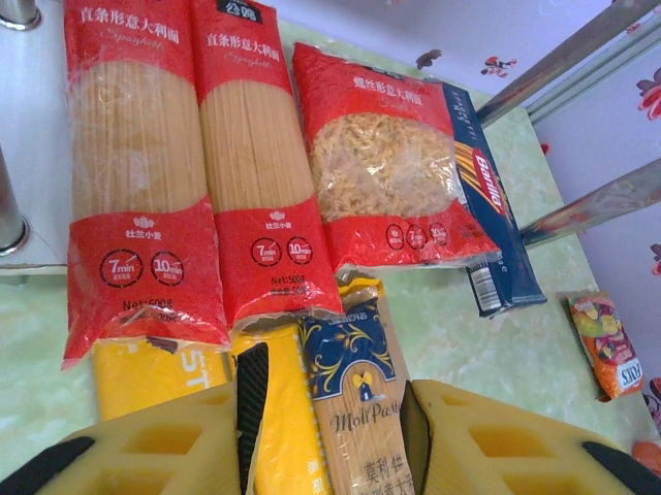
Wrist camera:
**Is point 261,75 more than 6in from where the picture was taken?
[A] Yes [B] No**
[A] Yes

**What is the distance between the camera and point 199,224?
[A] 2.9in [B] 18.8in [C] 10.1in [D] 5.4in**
[C] 10.1in

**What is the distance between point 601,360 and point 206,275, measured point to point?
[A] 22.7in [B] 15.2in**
[A] 22.7in

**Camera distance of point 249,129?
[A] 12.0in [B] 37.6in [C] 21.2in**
[A] 12.0in

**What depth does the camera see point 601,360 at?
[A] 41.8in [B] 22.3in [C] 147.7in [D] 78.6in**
[B] 22.3in

